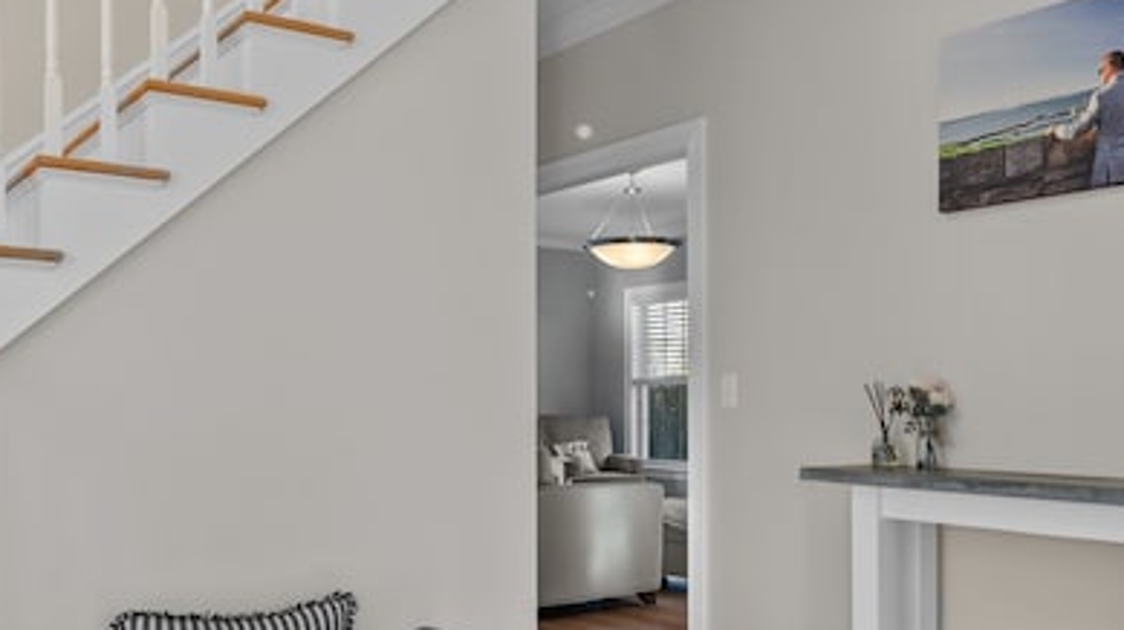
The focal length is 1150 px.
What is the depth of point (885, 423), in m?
3.543
